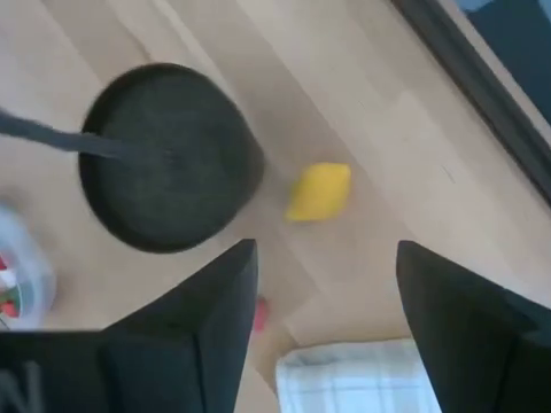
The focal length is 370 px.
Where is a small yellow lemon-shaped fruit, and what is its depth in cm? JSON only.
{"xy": [319, 191], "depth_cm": 29.6}
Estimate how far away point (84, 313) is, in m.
0.369
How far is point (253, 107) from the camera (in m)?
0.339
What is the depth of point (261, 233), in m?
0.342
